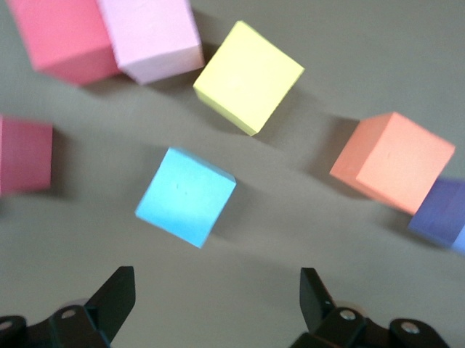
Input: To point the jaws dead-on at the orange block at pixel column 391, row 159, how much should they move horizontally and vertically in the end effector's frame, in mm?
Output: 136 millimetres right, then 70 millimetres up
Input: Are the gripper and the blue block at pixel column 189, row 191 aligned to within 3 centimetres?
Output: no
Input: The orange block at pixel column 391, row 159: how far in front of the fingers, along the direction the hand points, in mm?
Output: 67 millimetres
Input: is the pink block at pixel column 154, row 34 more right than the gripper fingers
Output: no
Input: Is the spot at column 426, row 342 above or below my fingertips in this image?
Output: below
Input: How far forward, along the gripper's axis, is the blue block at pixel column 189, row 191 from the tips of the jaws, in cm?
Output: 6.2 centimetres
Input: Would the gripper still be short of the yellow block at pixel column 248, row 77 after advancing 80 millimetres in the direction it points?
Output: no
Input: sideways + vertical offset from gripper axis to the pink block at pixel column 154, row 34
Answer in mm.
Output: 50 millimetres left, then 165 millimetres up
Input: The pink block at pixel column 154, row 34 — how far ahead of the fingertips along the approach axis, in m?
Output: 0.059 metres
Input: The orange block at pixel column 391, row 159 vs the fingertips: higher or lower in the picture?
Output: higher
